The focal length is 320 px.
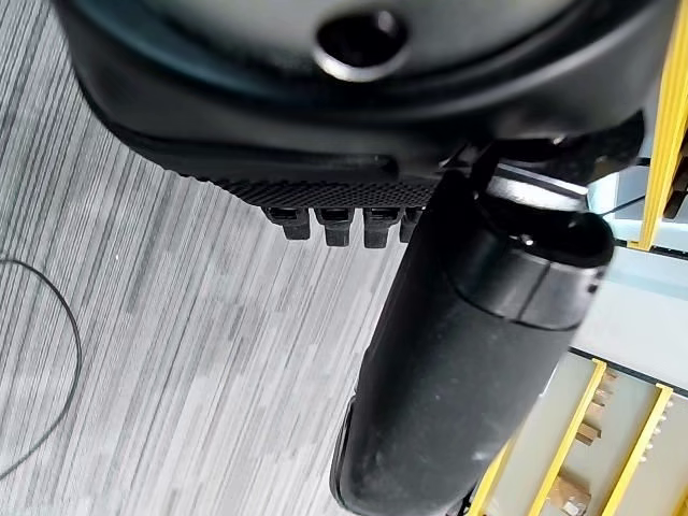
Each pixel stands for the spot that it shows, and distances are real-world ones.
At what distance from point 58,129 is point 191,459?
75.6 cm

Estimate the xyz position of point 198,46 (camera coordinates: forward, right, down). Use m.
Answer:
(0.042, -0.021, -0.030)

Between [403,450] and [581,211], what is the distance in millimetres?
63

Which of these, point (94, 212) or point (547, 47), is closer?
point (547, 47)

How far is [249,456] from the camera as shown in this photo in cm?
96.5

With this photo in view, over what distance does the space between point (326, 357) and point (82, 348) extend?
2.132 feet

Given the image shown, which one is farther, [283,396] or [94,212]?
[283,396]

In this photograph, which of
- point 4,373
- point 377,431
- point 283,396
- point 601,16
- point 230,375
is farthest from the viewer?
point 283,396

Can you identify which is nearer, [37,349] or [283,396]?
[37,349]

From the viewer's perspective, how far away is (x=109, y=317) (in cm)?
56.1

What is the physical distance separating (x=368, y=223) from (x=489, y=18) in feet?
0.452

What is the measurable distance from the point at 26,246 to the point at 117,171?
0.161m

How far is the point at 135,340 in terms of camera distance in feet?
1.998

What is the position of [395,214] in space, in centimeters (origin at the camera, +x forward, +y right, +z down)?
(15.3, 1.7, -2.8)

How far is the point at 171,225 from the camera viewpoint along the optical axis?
579 millimetres

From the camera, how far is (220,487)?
3.013ft

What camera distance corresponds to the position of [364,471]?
8.2 cm

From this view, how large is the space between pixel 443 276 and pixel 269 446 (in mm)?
1129

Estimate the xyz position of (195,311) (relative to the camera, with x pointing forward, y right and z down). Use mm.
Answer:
(672, -339, 79)

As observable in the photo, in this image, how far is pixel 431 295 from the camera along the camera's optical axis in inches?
2.49

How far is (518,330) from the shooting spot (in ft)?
0.198

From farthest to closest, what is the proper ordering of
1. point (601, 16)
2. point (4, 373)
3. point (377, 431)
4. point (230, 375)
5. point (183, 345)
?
point (230, 375)
point (183, 345)
point (4, 373)
point (377, 431)
point (601, 16)

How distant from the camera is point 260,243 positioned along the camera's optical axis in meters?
0.730
